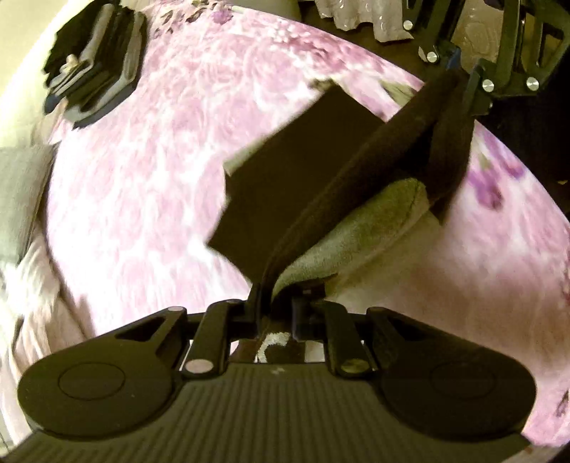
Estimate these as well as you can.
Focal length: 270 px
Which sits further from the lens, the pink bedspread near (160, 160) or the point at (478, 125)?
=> the pink bedspread near (160, 160)
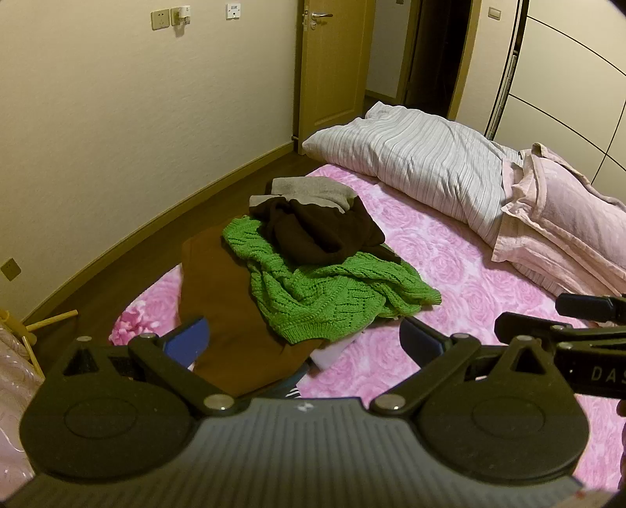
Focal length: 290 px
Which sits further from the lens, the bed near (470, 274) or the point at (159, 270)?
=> the point at (159, 270)
